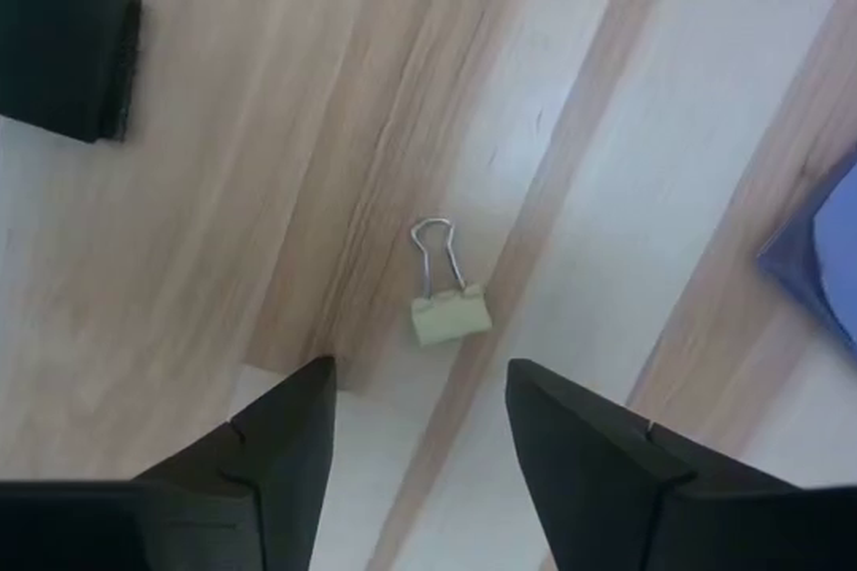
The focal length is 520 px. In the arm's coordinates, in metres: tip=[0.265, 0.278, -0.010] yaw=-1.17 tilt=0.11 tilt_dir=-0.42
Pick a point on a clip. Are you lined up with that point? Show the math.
Clip: pixel (448, 310)
Spot straight below the gripper: (424, 375)
Offset right in the image ≈ 0.005 m
Offset up in the image ≈ 0.014 m
Image right, in the arm's axes = (cos(yaw), sin(yaw)) = (cos(-1.17), sin(-1.17)) = (0.390, -0.921)
Image up, in the arm's axes = (-sin(yaw), cos(yaw)) = (0.921, 0.390)
Move = offset right × image right + offset up × image up = 0.005 × (0.390, -0.921) + 0.014 × (0.921, 0.390) = (0.015, 0.001) m
New position = tip + move = (0.265, 0.278) + (0.015, 0.001) = (0.280, 0.279) m
Length of the move = √(0.015² + 0.001²) = 0.015 m
Lined up (within 0.02 m)? 0.015 < 0.02, so yes
